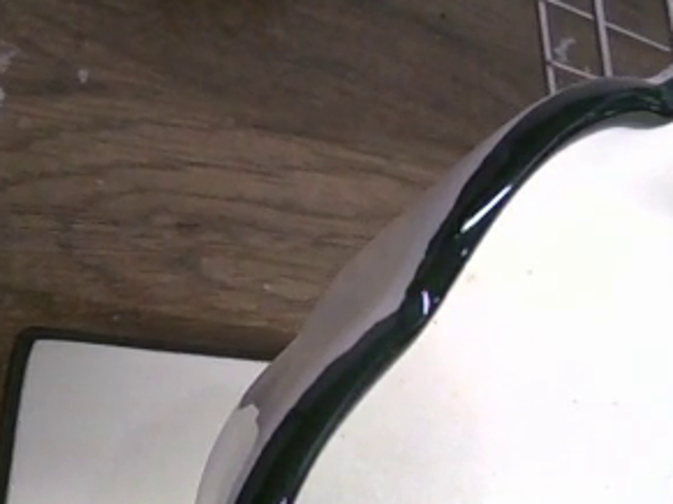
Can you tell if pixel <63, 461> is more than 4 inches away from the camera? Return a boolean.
True
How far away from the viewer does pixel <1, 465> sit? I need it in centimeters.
Around 19.6 centimeters.
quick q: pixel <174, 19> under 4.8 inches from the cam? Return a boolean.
False
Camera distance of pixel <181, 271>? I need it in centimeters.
Around 26.8 centimeters.
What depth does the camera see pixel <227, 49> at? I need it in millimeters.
Around 302 millimeters.
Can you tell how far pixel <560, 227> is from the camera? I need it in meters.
Around 0.117 meters.
